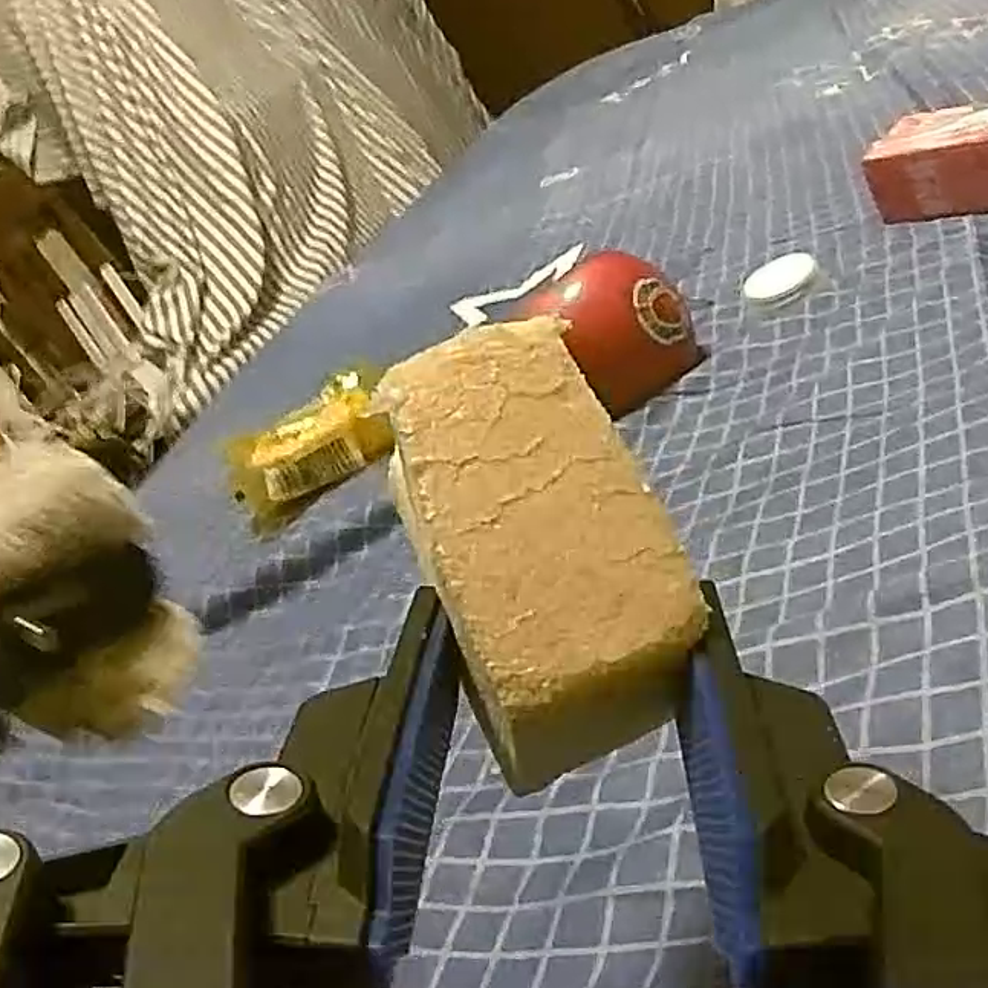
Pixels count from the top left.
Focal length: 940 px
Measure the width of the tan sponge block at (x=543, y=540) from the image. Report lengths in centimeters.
2.9 cm

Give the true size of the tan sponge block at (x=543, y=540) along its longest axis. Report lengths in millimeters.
57 mm

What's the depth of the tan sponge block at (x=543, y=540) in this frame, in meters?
0.109 m

